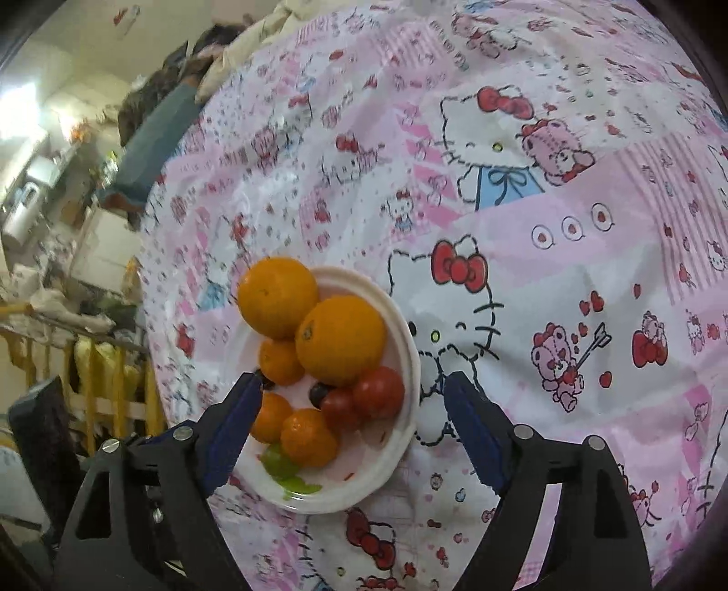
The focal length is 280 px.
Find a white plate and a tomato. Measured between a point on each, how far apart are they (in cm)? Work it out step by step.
White plate: at (370, 454), depth ≈ 17.1 cm
Tomato: at (380, 388), depth ≈ 15.8 cm
Difference across the image ≈ 5.3 cm
Depth difference = 17.1 − 15.8 = 1.3 cm
Straight-line distance = √(difference across the image² + depth difference²) = √(5.3² + 1.3²) = 5.5 cm
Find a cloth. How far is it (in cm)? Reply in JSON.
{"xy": [350, 146], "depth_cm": 24.5}
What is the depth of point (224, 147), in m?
0.408
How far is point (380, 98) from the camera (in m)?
0.240
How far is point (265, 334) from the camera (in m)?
0.213
